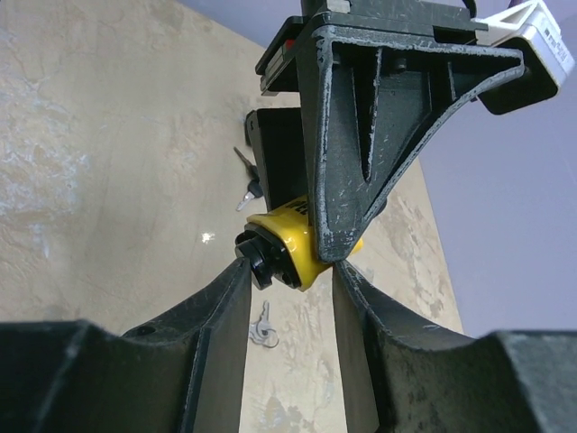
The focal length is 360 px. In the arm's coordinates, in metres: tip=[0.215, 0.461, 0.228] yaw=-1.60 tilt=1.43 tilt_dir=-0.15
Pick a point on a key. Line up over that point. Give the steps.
Key: pixel (253, 191)
Spot straight below the gripper: (292, 264)
Error right in the image: about 0.101 m, after correcting for the viewing angle (in raw pixels, the point is left of the landing spot)
Error up in the image: about 0.183 m
Image right, in the arm's axes = (cos(yaw), sin(yaw)) = (cos(-1.60), sin(-1.60)) = (-0.029, -1.000)
Image up, in the arm's axes = (-sin(yaw), cos(yaw)) = (1.000, -0.029)
Move = error right * image right + error up * image up = 0.101 * (-0.029, -1.000) + 0.183 * (1.000, -0.029) = (0.180, -0.106) m
New position = tip + move = (0.215, 0.461) + (0.180, -0.106) = (0.395, 0.355) m
Distance to move = sqrt(0.180^2 + (-0.106)^2) = 0.209 m
Lined up before moving (within 0.02 m)? 0.209 >= 0.02, so no
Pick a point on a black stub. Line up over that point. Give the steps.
Black stub: pixel (259, 245)
Spot straight below the gripper: (292, 264)
Error right in the image: about -0.014 m
Error up in the image: about 0.006 m
Image right, in the arm's axes = (cos(yaw), sin(yaw)) = (cos(-1.60), sin(-1.60)) = (-0.029, -1.000)
Image up, in the arm's axes = (-sin(yaw), cos(yaw)) = (1.000, -0.029)
Move = error right * image right + error up * image up = -0.014 * (-0.029, -1.000) + 0.006 * (1.000, -0.029) = (0.006, 0.014) m
New position = tip + move = (0.215, 0.461) + (0.006, 0.014) = (0.221, 0.475) m
Distance to move = sqrt(0.006^2 + 0.014^2) = 0.015 m
Lined up before moving (within 0.02 m)? 0.015 < 0.02, so yes
